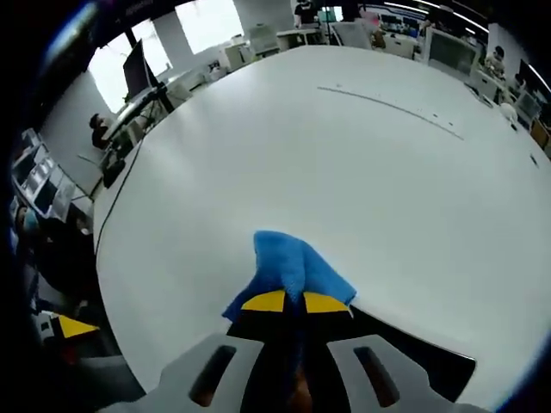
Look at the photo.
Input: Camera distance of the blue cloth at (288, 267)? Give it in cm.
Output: 11.8 centimetres.
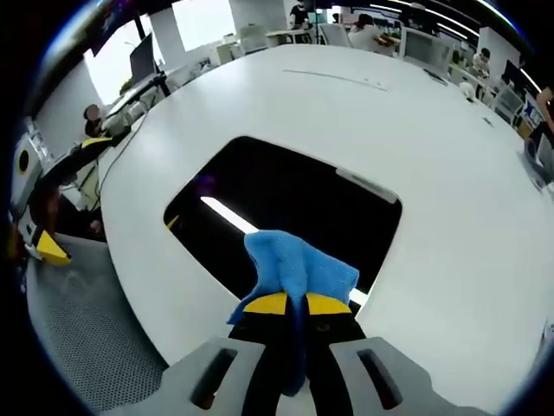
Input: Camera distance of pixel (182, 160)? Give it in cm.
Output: 24.3 centimetres.
